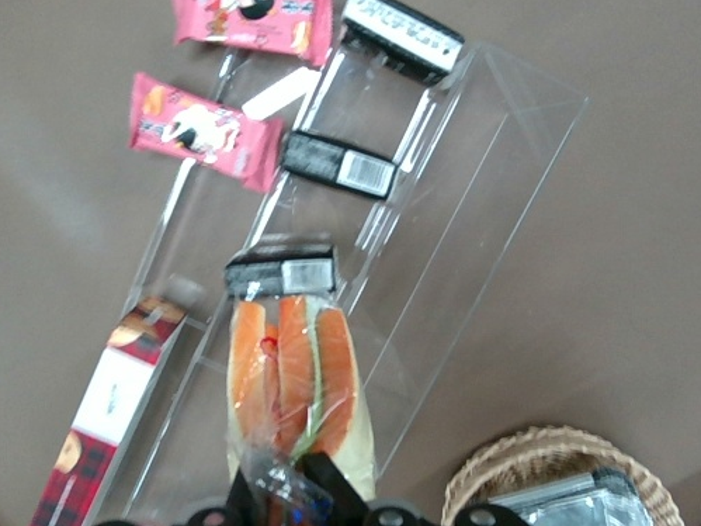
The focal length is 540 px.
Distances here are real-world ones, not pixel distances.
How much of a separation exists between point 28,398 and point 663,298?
627 mm

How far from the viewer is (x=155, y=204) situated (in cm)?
49.1

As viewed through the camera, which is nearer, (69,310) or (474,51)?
(474,51)

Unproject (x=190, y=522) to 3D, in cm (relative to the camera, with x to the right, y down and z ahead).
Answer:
(-3.2, 5.1, 10.3)

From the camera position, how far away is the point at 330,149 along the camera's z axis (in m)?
0.346

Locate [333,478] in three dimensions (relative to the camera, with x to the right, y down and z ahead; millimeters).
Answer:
(-4, 51, 126)

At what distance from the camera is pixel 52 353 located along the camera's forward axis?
515mm

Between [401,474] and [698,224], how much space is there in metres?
0.370

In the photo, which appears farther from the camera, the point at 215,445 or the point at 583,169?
the point at 215,445

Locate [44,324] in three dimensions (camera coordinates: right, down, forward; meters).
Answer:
(-0.297, 0.059, 0.509)

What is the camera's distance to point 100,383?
0.404 metres

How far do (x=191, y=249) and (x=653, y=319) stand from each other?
1.453 ft

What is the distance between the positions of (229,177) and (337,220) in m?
0.105

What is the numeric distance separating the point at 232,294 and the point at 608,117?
363 millimetres

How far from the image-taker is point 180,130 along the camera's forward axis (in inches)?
16.32

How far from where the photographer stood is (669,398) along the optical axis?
21.20 inches

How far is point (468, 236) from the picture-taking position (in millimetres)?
503

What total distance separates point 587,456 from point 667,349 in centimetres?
13.4

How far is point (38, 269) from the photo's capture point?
0.499 m

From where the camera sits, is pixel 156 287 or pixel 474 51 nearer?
pixel 474 51

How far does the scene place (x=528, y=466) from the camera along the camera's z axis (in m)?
0.505
